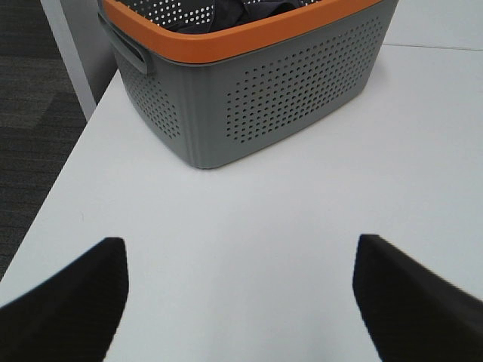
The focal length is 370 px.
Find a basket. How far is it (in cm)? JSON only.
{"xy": [301, 99], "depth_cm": 46.9}
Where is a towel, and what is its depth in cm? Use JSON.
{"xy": [242, 14], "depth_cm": 56.2}
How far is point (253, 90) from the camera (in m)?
0.404
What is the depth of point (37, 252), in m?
0.398
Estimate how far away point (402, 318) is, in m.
0.092
